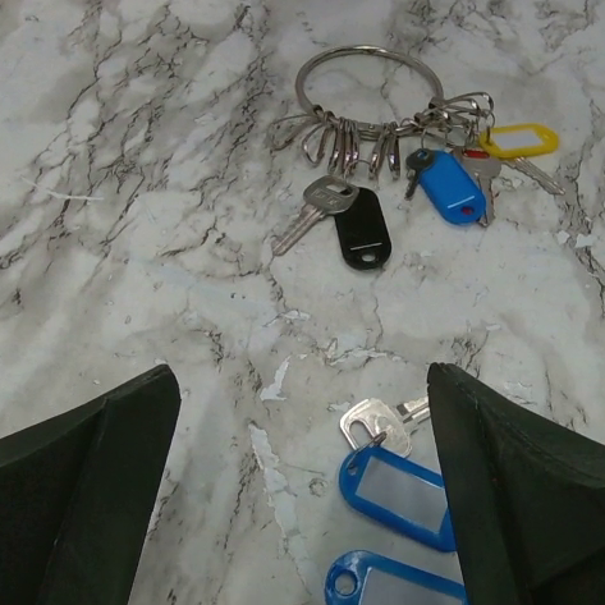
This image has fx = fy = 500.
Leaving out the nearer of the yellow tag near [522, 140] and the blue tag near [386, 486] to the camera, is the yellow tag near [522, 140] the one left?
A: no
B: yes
B
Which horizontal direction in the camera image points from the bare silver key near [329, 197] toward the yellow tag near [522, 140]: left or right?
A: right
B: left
A
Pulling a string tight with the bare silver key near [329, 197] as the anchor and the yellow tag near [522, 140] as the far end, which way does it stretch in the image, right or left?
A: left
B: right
B
